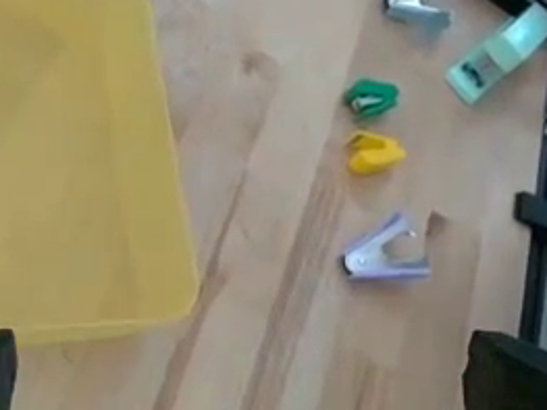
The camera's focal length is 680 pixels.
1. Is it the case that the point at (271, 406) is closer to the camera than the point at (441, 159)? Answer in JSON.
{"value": true}
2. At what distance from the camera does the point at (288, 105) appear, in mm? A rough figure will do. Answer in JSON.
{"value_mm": 482}
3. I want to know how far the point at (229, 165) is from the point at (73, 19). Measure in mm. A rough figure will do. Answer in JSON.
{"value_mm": 135}
